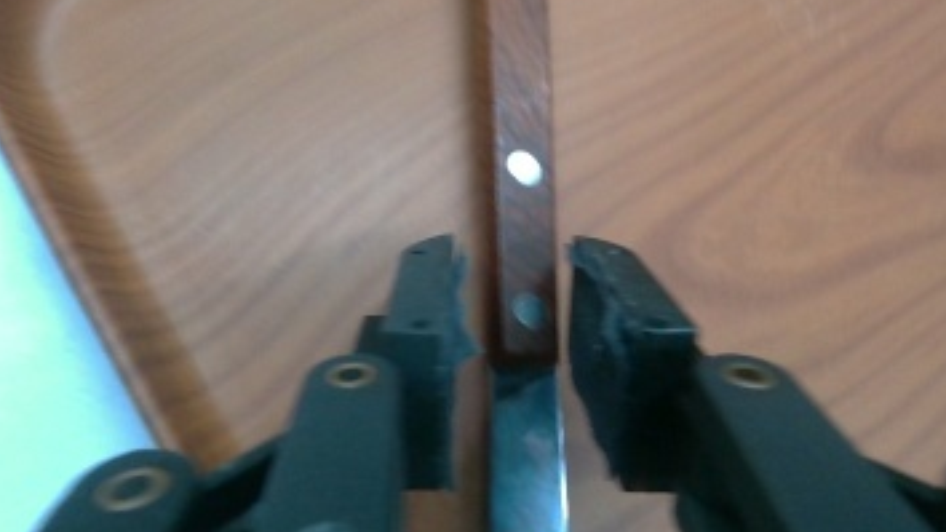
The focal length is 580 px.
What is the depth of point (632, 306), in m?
0.077
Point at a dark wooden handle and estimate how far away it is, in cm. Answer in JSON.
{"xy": [522, 217], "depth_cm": 9.8}
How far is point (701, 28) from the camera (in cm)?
14.5
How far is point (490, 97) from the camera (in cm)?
10.4
